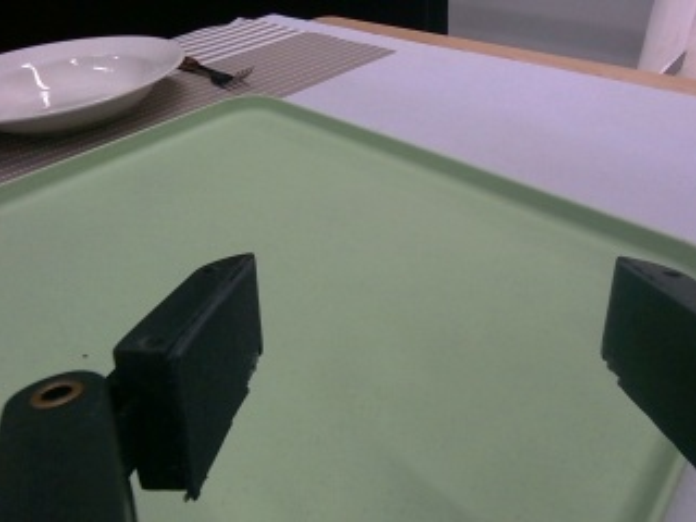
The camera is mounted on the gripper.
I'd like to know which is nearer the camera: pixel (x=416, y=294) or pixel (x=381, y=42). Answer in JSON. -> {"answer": "pixel (x=416, y=294)"}
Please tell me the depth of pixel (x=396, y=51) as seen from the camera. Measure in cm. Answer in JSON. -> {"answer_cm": 50.3}
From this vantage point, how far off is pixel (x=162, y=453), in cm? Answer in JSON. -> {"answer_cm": 7.0}
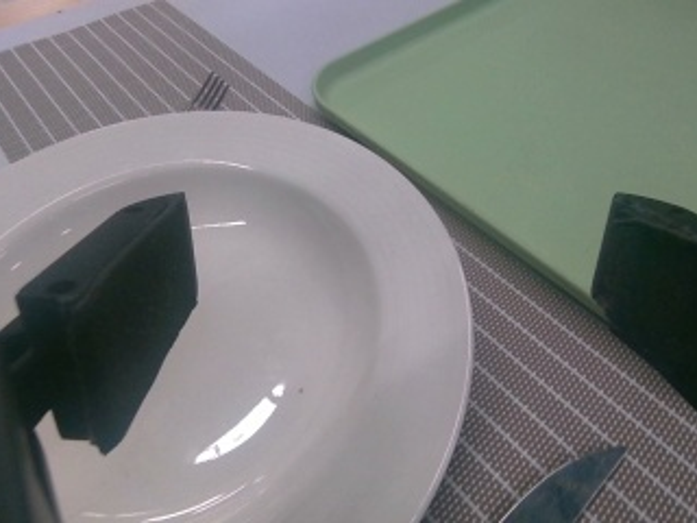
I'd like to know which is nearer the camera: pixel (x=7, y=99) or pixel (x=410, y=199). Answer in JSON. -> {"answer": "pixel (x=410, y=199)"}
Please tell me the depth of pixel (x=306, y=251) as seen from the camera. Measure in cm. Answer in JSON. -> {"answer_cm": 19.8}
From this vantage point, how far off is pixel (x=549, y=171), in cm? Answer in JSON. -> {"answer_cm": 23.4}
